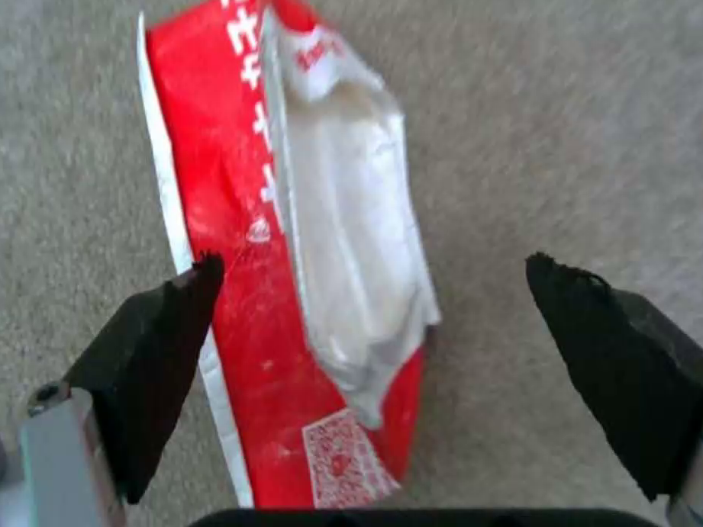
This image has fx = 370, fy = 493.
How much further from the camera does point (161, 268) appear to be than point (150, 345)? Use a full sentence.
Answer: How much farther point (161, 268) is than point (150, 345) from the camera: 7.1 cm.
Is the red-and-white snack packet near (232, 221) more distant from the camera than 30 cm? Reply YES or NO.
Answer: NO
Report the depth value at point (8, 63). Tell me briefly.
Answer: From the lens, point (8, 63) is about 15.3 cm away.
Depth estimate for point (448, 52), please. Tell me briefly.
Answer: The distance between the lens and point (448, 52) is 15.3 cm.
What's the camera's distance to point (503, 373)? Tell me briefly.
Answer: Measured from the camera, point (503, 373) is 14.8 cm away.
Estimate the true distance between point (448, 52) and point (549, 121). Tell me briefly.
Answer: distance from point (448, 52) to point (549, 121) is roughly 4.6 cm
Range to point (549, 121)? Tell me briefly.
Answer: Point (549, 121) has a depth from the camera of 15.2 cm.
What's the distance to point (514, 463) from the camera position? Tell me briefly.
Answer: The depth of point (514, 463) is 14.6 cm.
